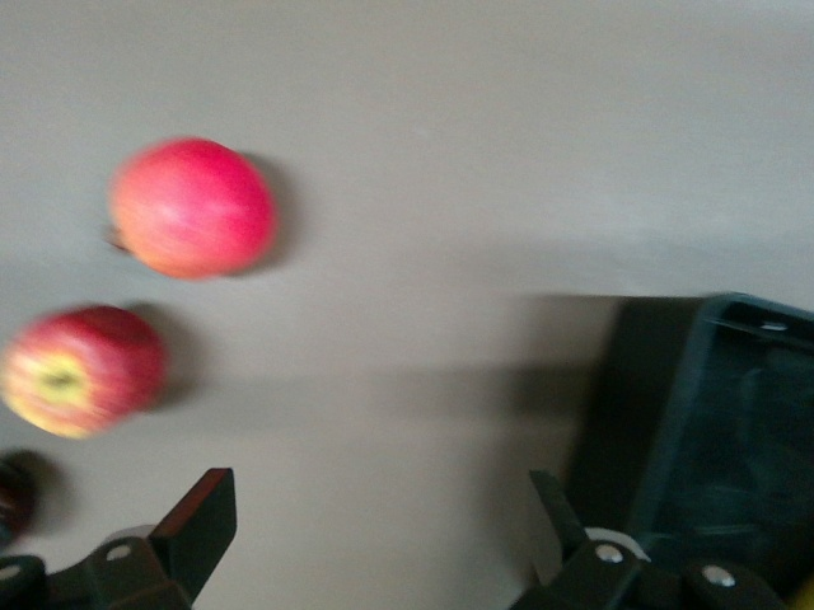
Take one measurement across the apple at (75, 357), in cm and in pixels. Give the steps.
True size ≈ 6.5 cm
Opposite edges: (54, 314), (110, 425)
Apparent size = √((110 − 54)² + (425 − 314)²) = 124 px
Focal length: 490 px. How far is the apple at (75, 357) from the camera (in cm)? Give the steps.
Depth = focal length × true size / apparent size = 490 × 6.5 / 124 = 25.7 cm
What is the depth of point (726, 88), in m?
0.305
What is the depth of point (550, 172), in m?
0.307
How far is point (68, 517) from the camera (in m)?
0.321
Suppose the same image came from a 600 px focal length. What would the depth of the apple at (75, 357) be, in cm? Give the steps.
Depth = focal length × true size / apparent size = 600 × 6.5 / 124 = 31.5 cm
